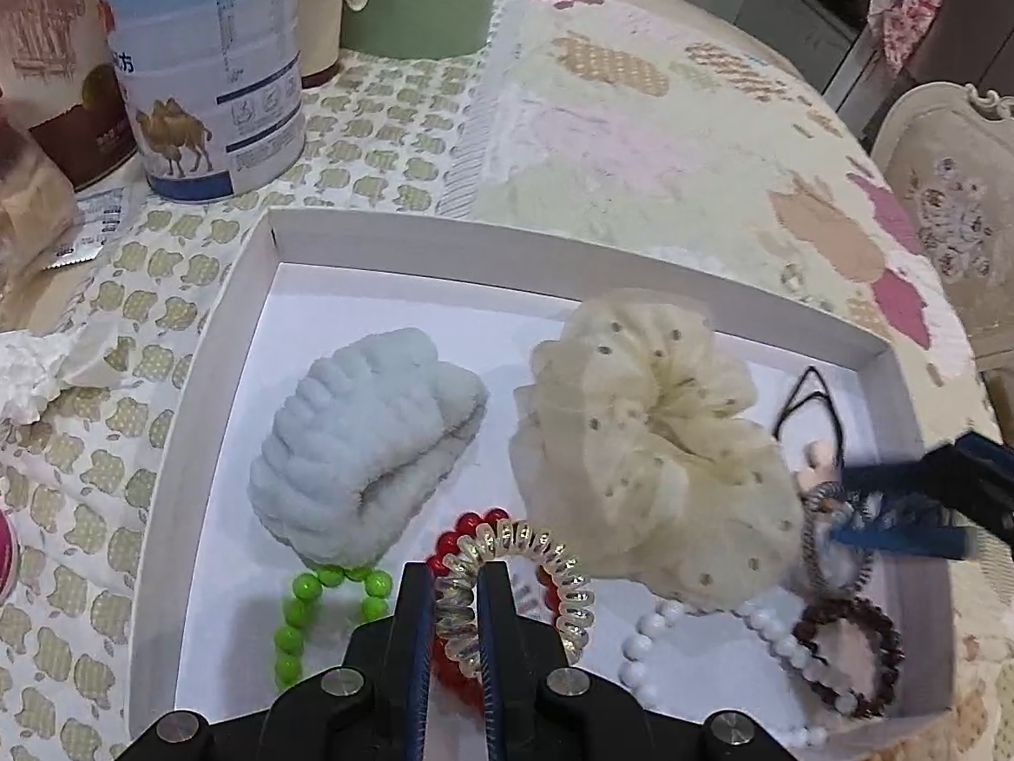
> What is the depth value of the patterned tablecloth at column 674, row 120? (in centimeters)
34.0 centimeters
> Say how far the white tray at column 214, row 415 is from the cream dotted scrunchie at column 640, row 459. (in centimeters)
15.2 centimeters
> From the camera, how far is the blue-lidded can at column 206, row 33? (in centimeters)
15.9 centimeters
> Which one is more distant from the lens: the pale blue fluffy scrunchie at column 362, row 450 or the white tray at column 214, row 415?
The white tray
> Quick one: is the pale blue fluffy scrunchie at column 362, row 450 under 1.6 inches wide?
No
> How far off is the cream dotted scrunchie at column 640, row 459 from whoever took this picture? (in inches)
6.7 inches
